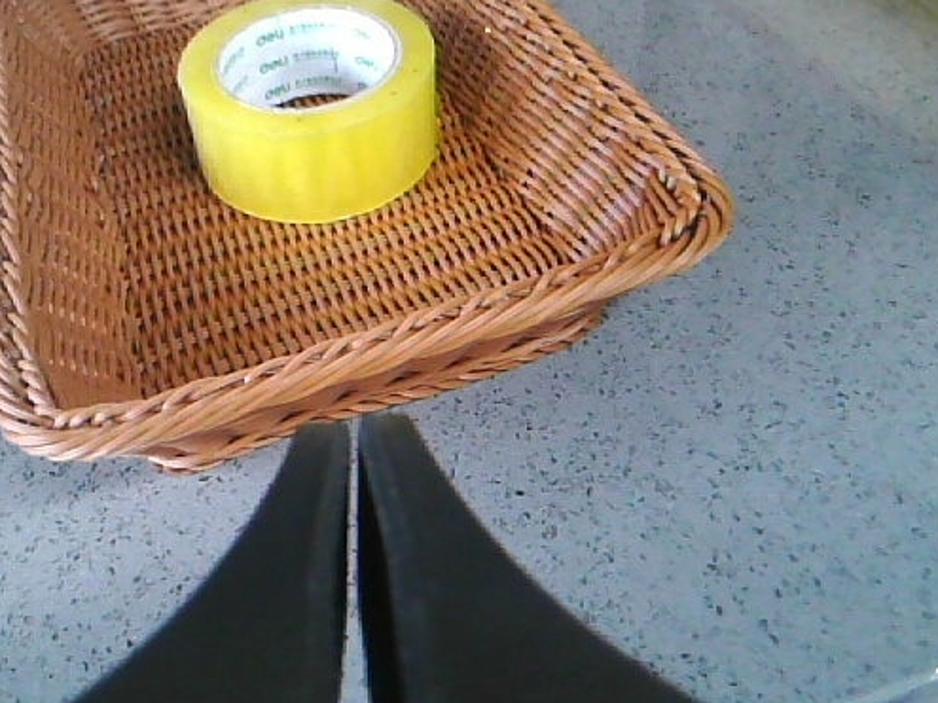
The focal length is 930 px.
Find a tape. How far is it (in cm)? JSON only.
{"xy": [328, 162], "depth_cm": 37.0}
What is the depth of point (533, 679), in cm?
6.3
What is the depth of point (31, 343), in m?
0.29
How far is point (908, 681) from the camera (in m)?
0.26
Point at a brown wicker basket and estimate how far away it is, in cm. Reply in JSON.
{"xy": [165, 326], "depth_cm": 35.8}
